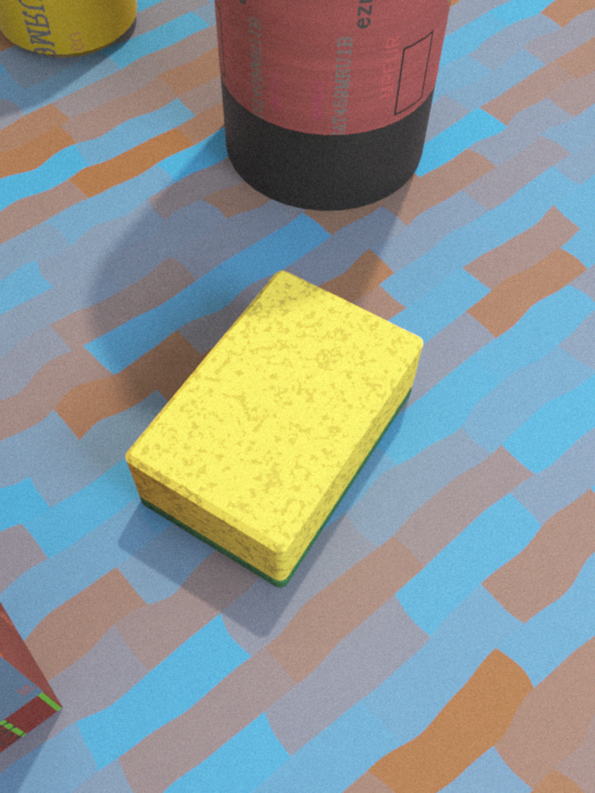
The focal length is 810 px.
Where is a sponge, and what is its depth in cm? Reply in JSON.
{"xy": [276, 425], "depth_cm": 24.4}
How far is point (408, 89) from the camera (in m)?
0.298
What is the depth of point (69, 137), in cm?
35.9
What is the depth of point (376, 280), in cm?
31.8
